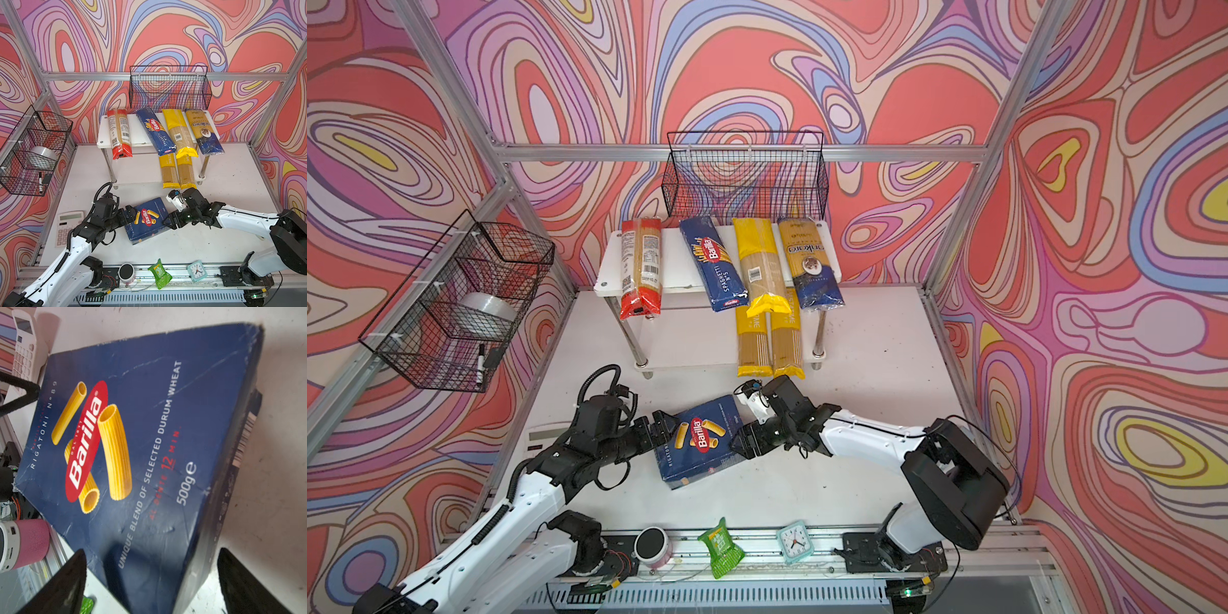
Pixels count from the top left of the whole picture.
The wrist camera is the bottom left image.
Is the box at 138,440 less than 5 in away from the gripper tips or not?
yep

